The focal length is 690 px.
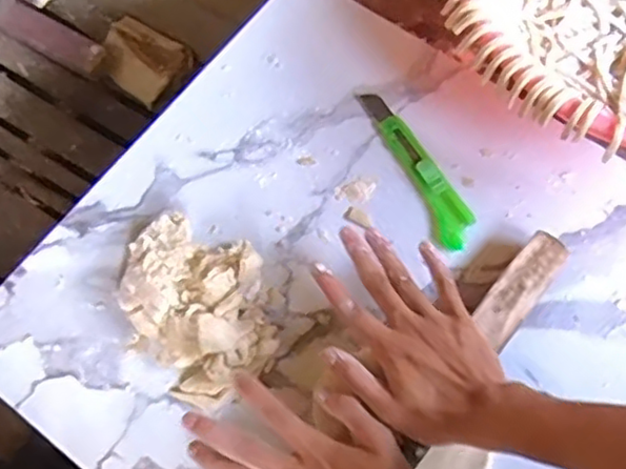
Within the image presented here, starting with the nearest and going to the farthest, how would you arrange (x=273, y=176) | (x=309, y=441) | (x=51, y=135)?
(x=309, y=441), (x=273, y=176), (x=51, y=135)

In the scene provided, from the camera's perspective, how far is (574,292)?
1.915 feet

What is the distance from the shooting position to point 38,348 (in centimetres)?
60.6

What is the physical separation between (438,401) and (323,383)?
8.7 cm

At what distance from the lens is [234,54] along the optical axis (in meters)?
0.699

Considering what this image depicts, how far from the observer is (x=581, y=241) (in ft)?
1.971

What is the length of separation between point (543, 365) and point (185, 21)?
779mm

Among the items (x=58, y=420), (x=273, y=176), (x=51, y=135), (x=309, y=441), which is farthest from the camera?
(x=51, y=135)

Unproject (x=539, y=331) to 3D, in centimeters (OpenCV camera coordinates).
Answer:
(19.1, 8.2, 57.6)

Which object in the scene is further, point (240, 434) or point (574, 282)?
point (574, 282)

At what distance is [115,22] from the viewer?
1.160m

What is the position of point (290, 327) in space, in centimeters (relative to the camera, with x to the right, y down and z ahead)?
(-1.9, 8.0, 59.3)

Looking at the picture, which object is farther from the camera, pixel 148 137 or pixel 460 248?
pixel 148 137

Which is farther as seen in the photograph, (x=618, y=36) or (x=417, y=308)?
(x=618, y=36)

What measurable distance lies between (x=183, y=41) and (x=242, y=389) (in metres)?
0.765

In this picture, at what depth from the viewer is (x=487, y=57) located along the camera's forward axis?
0.563 m

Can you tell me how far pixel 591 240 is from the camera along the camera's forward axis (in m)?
0.603

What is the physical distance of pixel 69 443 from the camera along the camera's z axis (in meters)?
0.574

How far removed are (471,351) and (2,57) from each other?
1.002 meters

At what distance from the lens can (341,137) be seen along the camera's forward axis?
654 mm

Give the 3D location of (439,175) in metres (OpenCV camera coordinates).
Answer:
(0.114, -0.054, 0.621)

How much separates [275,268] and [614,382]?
0.986 feet

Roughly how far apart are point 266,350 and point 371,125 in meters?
0.234
